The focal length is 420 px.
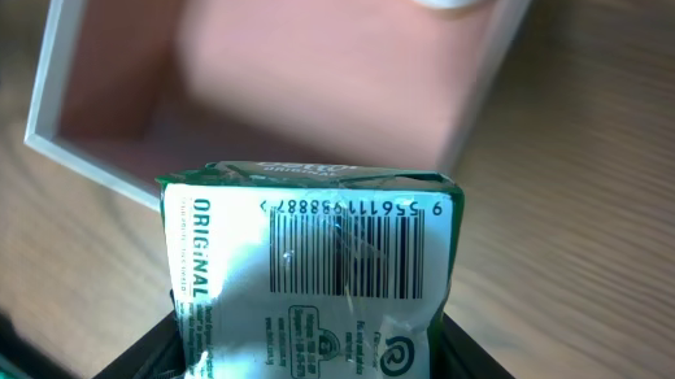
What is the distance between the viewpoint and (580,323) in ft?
0.768

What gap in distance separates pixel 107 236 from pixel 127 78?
12.6 centimetres

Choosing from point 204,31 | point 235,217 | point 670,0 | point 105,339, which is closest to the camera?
point 235,217

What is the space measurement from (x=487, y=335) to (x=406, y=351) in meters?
0.196

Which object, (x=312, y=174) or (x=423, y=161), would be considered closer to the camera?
(x=312, y=174)

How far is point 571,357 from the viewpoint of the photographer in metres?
0.237

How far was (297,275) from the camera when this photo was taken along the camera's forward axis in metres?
0.071

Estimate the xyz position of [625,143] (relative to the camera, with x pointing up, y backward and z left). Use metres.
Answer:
(0.023, -0.220, -0.143)

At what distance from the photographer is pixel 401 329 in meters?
0.072

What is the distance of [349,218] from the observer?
6.9 centimetres

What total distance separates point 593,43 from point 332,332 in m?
0.217

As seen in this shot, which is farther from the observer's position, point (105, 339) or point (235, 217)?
point (105, 339)

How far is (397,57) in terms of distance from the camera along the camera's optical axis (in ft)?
0.785

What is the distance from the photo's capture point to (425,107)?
0.783 feet

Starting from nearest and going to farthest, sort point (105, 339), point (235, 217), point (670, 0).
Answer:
point (235, 217) < point (670, 0) < point (105, 339)

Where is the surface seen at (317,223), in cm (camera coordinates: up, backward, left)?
(-0.6, -7.0, 0.3)

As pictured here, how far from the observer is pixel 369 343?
0.073 m

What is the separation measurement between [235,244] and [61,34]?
7.32 inches

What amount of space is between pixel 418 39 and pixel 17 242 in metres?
0.343

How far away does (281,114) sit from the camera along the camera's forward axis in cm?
25.9

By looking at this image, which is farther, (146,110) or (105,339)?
(105,339)

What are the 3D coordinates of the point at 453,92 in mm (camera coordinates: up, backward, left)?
(53, -234, -63)

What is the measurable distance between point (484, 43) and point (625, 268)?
0.137 meters
